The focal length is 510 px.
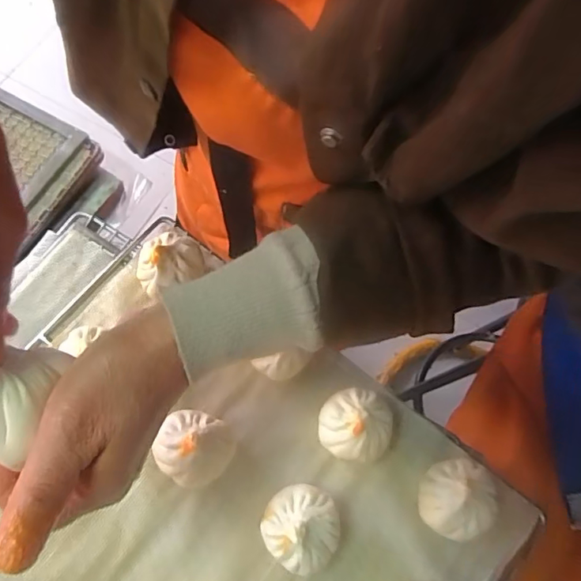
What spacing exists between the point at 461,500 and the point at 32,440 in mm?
281

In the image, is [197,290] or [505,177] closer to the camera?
[505,177]

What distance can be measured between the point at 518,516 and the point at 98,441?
33.1cm

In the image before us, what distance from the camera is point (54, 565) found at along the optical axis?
13.14 inches

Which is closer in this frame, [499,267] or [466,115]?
[466,115]

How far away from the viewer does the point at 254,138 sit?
295mm

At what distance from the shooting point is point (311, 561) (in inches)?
13.16

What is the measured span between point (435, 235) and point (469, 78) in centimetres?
8.2

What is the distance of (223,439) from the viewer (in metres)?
0.36

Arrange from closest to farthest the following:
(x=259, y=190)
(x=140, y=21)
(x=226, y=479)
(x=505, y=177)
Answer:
1. (x=505, y=177)
2. (x=140, y=21)
3. (x=226, y=479)
4. (x=259, y=190)

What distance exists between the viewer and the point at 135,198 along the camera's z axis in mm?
519

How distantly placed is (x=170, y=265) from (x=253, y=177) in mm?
96

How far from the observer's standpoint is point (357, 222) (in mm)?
246

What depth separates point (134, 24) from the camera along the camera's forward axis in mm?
272

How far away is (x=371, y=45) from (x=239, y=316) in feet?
0.38

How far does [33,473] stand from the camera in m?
0.19

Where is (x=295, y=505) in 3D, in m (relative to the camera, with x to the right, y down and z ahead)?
(0.003, 0.147, 0.346)

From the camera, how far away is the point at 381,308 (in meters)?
0.24

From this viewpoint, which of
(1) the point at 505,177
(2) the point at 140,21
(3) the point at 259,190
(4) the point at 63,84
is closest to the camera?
(1) the point at 505,177

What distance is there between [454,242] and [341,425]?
0.582 feet

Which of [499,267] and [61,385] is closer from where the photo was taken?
[61,385]

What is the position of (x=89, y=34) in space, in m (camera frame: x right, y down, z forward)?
(-0.118, -0.149, 0.297)

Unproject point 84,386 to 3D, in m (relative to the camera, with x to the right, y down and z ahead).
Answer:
(-0.085, 0.040, 0.204)
